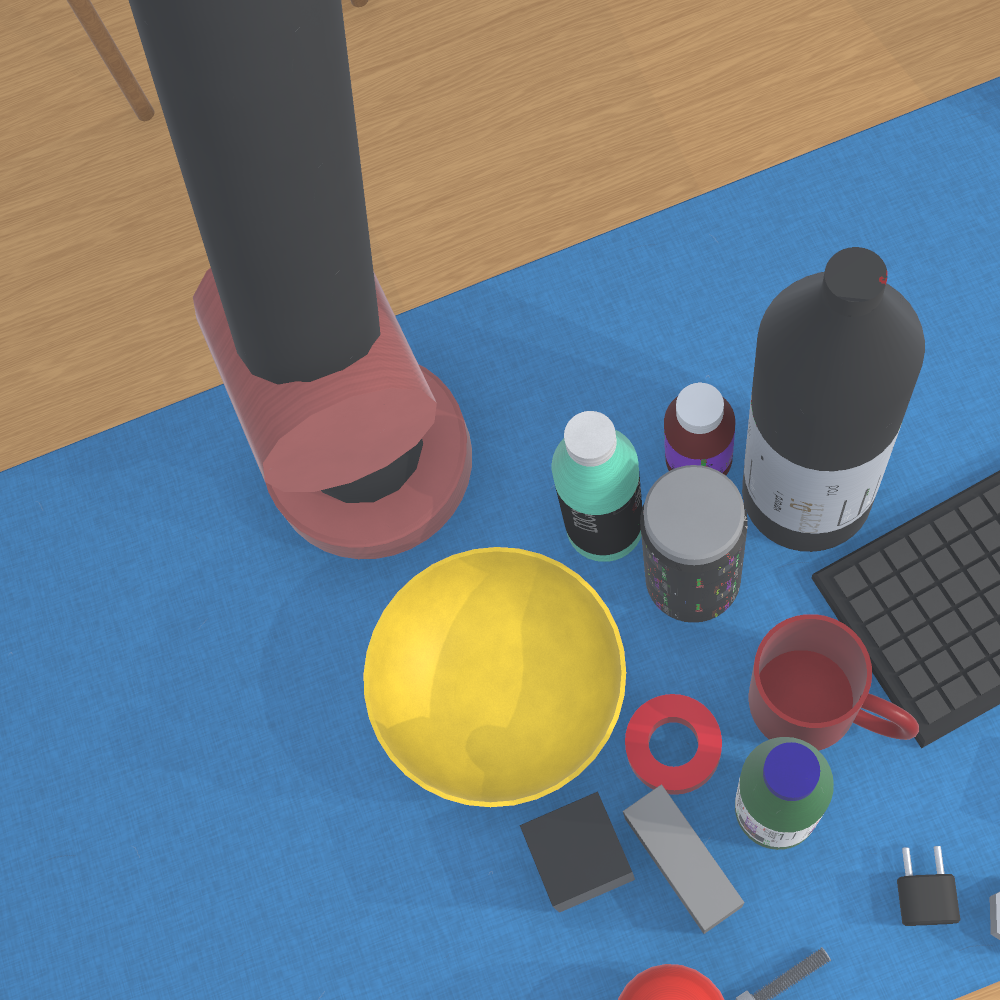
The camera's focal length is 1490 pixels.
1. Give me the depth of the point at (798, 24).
Approx. 2.229 m
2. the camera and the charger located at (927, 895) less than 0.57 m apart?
No
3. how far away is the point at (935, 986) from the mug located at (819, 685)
Approx. 0.194 m
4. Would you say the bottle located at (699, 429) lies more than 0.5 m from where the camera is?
Yes
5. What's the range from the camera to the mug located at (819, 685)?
Approx. 0.963 m
